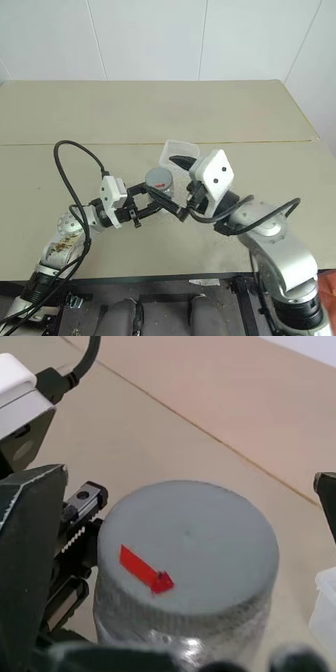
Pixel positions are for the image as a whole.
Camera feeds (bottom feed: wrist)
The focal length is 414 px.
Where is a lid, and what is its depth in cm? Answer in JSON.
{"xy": [188, 555], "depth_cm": 9.4}
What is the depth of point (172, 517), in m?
0.099
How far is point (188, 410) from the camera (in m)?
0.514
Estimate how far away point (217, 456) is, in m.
0.431
